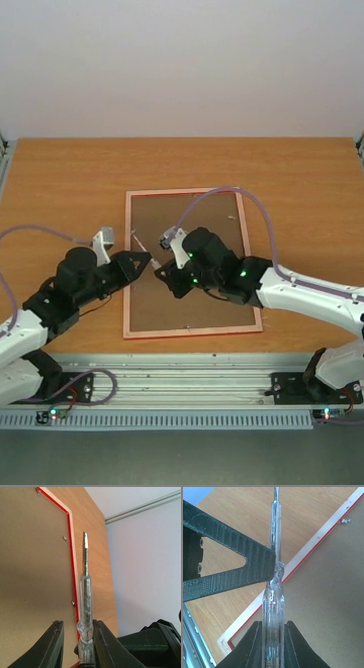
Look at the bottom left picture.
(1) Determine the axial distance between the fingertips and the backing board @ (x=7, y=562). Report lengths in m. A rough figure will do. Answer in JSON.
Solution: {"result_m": 0.15}
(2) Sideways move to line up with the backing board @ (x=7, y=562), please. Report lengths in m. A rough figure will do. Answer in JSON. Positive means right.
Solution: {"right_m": -0.12}
